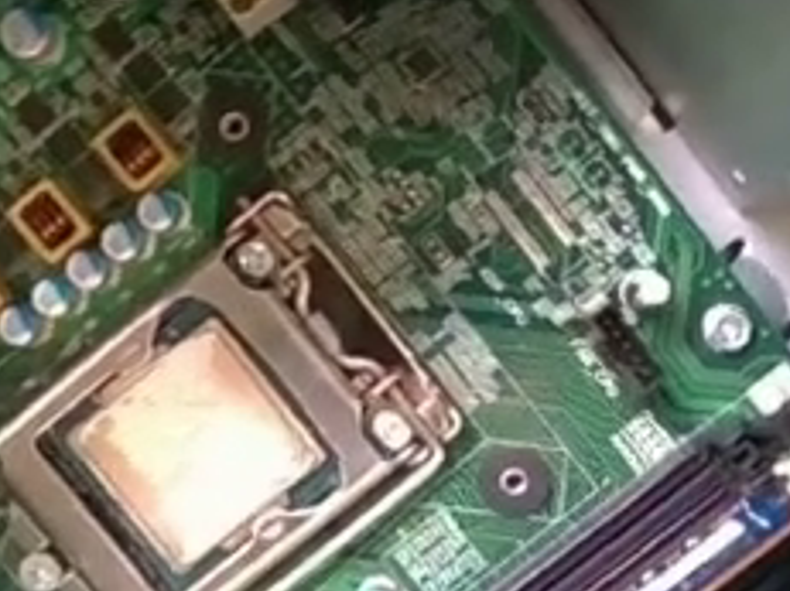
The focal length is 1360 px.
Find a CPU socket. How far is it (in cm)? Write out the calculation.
Pixel: (258, 418)
Edge pixels: (84, 581), (381, 314)
Apparent size = √((381 - 84)² + (581 - 314)²) = 399 px
Real size ≈ 6.7 cm
Depth = focal length · real size / apparent size = 1360 · 6.7 / 399 = 22.8 cm
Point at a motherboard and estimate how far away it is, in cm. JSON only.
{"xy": [121, 391], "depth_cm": 22.3}
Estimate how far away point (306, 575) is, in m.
0.230
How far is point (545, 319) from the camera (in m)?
0.225
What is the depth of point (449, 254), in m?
0.224
